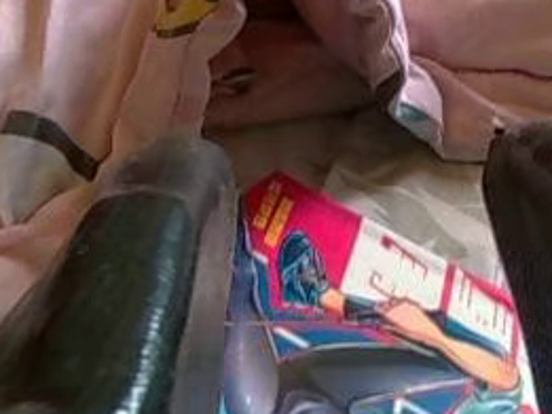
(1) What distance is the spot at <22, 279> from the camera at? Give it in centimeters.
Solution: Maybe 35.2 cm.
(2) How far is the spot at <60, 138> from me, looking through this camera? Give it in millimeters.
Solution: Somewhere near 383 mm.
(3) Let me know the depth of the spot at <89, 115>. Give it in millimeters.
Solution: Depth: 388 mm.
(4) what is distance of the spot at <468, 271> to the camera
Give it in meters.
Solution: 0.375 m or so.
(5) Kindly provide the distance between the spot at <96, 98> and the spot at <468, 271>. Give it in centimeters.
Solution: I'd say 18.3 cm.
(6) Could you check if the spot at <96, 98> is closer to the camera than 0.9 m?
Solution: Yes.
